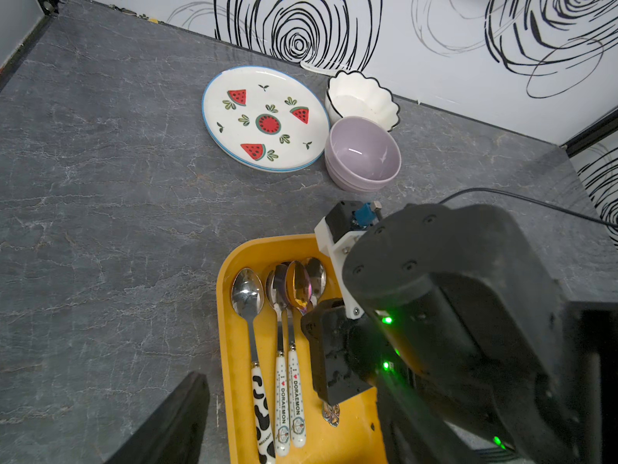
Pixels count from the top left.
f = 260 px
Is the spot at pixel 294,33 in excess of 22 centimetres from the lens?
yep
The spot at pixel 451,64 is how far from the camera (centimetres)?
about 57.0 centimetres
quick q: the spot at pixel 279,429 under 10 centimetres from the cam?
nope
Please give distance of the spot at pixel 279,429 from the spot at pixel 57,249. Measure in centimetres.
about 29.6 centimetres
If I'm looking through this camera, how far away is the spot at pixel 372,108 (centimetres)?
about 51.5 centimetres
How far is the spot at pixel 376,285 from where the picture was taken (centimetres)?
about 11.0 centimetres
